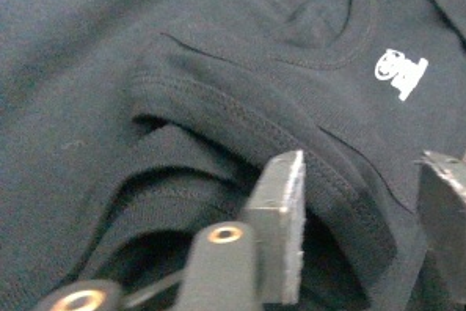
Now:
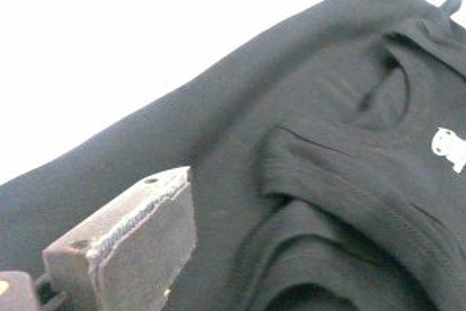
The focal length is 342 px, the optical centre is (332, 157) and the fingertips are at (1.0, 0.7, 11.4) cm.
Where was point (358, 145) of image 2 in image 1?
[268, 60]
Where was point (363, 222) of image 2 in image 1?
[251, 151]
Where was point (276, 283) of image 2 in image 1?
[125, 230]
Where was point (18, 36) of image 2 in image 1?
out of view
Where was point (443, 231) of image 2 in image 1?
[363, 165]
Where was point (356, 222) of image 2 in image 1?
[244, 151]
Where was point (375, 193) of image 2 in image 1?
[271, 114]
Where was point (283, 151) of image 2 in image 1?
[158, 62]
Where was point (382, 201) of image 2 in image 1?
[278, 124]
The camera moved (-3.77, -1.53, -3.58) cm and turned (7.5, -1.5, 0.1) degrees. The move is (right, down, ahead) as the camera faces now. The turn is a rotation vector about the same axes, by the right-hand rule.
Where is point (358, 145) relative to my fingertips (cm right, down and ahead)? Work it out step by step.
In image 1: (268, 60)
Lens distortion: small
With the camera's turn undone = (268, 60) rotated by (-7.5, 1.5, -0.1) degrees = (279, 107)
Parallax in x = 279 - 358 = -79 px
Pixels from centre = 279 - 332 = -53 px
Depth = (focal length * move right - pixels from centre * move ahead) / parallax = (342 * (-3.77) - (-53) * (-3.58)) / (-79) = (-1289.34 - 189.74) / (-79) = -1479.08 / (-79) = 18.7 cm
Right of the camera = (x - centre x) * depth / focal length = (358 - 332) * 18.7 / 342 = 1.4 cm
Down from the camera = (y - centre y) * depth / focal length = (145 - 157) * 18.7 / 342 = -0.7 cm
Offset = (right, down, depth) - fingertips = (1.4, -0.7, 18.7) - (1.0, 0.7, 11.4) = (0.4, -1.4, 7.3) cm
Is that point where the fingertips would close? no
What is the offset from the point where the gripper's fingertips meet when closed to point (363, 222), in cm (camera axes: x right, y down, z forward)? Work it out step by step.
In image 1: (251, 151)
Lens distortion: small
With the camera's turn undone = (251, 151) rotated by (-7.5, 1.5, -0.1) degrees = (260, 196)
Parallax in x = 260 - 363 = -103 px
Pixels from centre = 260 - 332 = -72 px
Depth = (focal length * move right - pixels from centre * move ahead) / parallax = (342 * (-3.77) - (-72) * (-3.58)) / (-103) = (-1289.34 - 257.76) / (-103) = -1547.1 / (-103) = 15.0 cm
Right of the camera = (x - centre x) * depth / focal length = (363 - 332) * 15.0 / 342 = 1.4 cm
Down from the camera = (y - centre y) * depth / focal length = (222 - 157) * 15.0 / 342 = 2.9 cm
Offset = (right, down, depth) - fingertips = (1.4, 2.9, 15.0) - (1.0, 0.7, 11.4) = (0.4, 2.2, 3.6) cm
Is that point where the fingertips would close? no
